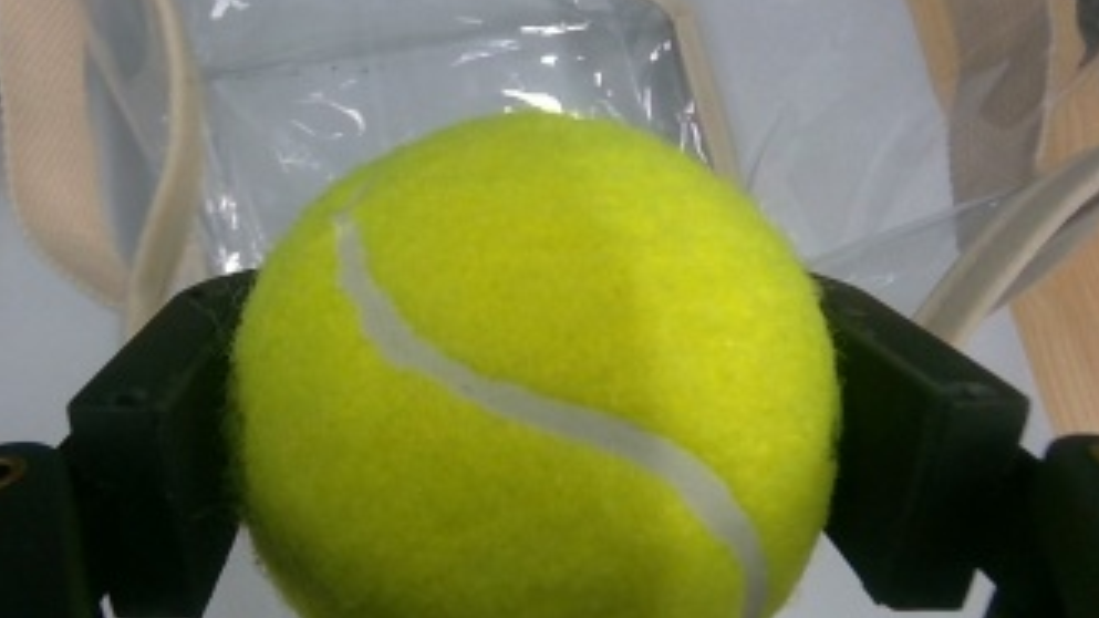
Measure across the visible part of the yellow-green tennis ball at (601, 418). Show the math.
Actual span: about 6.3 cm
Edges: (240, 418), (835, 418)
Span in the image = 835 - 240 = 595 px
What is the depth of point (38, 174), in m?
0.176
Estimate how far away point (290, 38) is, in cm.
35.3
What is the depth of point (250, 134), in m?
0.344
